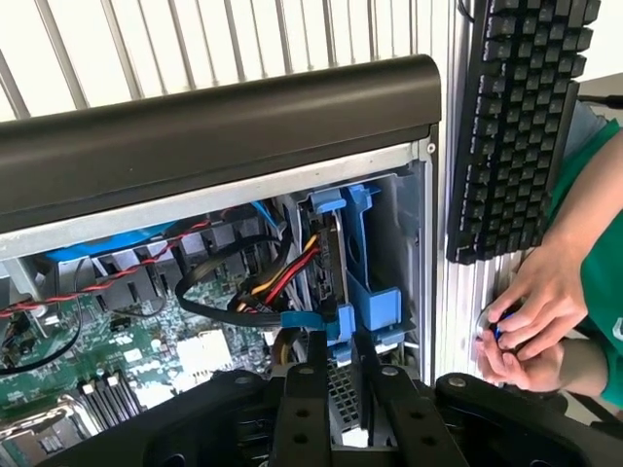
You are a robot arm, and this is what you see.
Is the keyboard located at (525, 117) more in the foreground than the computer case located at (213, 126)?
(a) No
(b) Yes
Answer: (a)
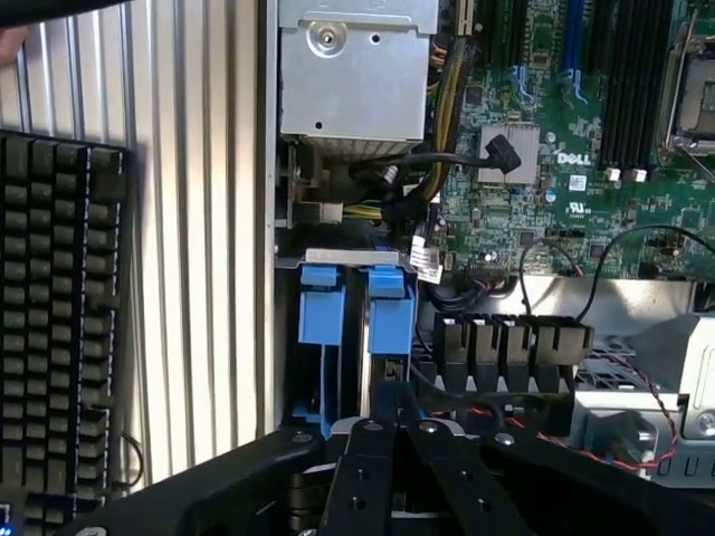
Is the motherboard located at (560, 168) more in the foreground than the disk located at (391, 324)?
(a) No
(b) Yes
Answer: (a)
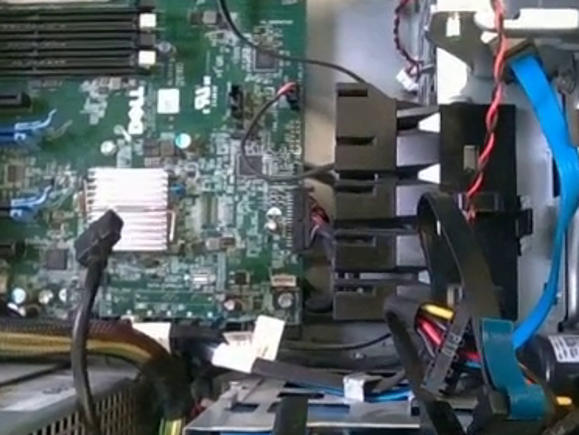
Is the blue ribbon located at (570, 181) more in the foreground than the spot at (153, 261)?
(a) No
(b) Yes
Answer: (b)
